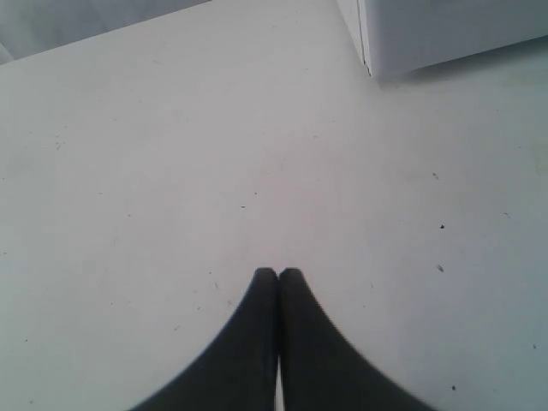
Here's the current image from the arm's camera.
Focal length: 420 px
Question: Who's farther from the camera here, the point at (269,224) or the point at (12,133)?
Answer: the point at (12,133)

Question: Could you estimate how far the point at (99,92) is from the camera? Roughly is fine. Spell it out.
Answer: fifty-six centimetres

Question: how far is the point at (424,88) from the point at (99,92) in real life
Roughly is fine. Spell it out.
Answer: forty-one centimetres

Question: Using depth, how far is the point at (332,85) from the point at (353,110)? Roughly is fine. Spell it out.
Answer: six centimetres

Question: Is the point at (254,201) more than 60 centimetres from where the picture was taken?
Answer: nope

